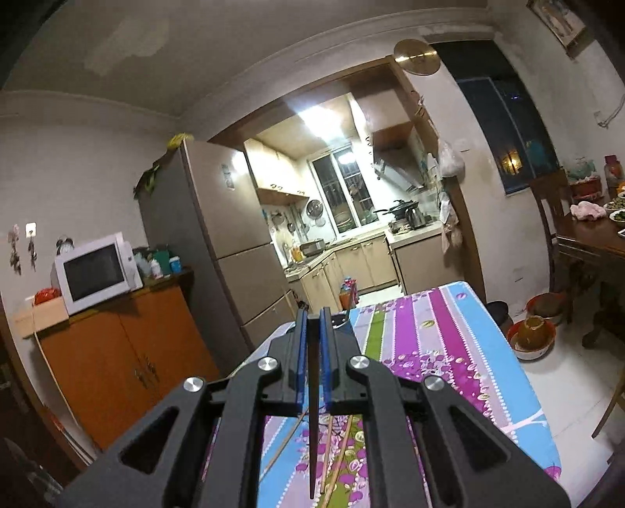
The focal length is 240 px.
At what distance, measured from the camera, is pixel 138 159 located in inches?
52.74

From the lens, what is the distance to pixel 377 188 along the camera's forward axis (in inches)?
140.96

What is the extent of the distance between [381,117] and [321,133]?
5.123 ft

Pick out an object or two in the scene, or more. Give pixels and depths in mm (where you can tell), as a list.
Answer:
- orange cabinet (117, 352): 673 mm
- fridge (219, 235): 1170 mm
- wooden dining table (594, 242)
- microwave (94, 272)
- dark thin stick (314, 414)

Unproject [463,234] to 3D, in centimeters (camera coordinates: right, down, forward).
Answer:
(104.1, -16.8, 143.8)

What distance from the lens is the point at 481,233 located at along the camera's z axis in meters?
1.335

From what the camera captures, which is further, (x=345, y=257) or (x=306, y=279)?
(x=345, y=257)

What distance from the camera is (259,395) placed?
0.215 feet

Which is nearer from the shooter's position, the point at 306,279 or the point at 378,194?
the point at 306,279

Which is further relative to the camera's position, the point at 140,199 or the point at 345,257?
the point at 345,257

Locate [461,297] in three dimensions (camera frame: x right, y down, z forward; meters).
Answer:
(0.457, 0.122, 0.641)

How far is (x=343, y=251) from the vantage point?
3.418m

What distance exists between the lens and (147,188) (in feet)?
4.006

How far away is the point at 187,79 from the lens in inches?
50.09

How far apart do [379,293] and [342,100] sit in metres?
2.532

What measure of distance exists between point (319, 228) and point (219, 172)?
2654 mm

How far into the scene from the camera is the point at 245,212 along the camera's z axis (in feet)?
4.681

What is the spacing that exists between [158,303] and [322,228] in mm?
3088
